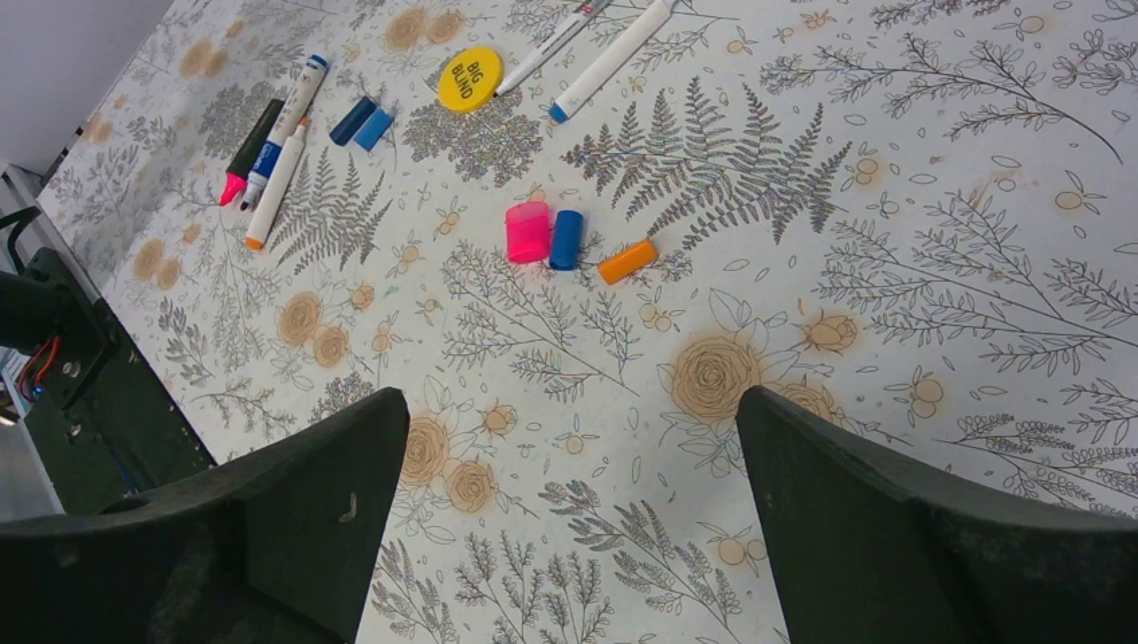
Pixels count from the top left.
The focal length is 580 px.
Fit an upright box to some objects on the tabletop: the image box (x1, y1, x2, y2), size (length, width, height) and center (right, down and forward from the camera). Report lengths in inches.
1. pink marker cap: [506, 201, 552, 263], [1.3, 0.9, 0.6], [-0.8, -2.0, 13.2] in

